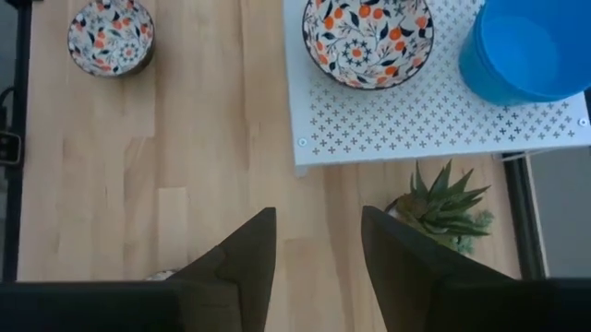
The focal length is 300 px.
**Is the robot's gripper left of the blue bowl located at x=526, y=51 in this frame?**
yes

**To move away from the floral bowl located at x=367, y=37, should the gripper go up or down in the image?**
down

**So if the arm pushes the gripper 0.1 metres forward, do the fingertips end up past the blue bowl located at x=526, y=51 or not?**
no

